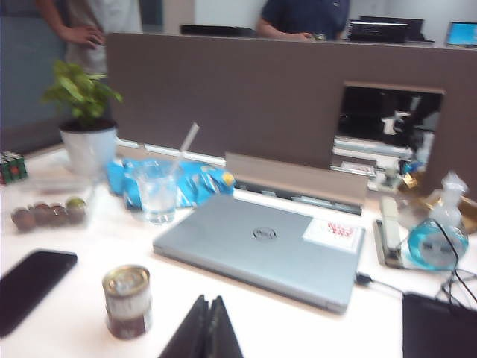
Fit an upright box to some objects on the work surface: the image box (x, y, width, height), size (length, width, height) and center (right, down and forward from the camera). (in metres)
1. small tin can: [103, 265, 48, 74]; [0.051, 0.051, 0.071]; [-0.135, 0.155, 0.422] m

